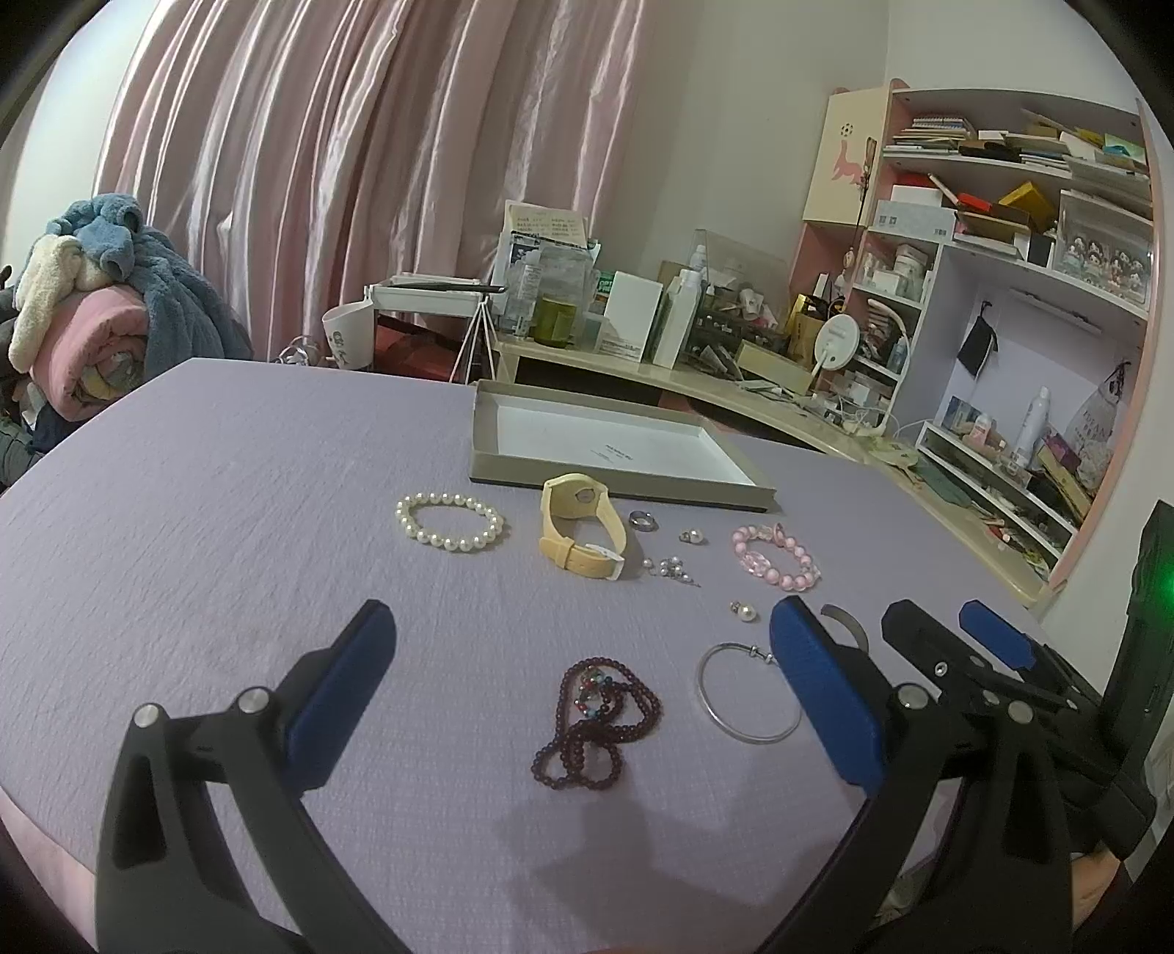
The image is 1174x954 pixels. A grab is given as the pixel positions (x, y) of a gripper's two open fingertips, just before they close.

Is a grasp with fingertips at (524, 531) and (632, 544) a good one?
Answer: Yes

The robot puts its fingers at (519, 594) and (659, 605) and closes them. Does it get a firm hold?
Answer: No

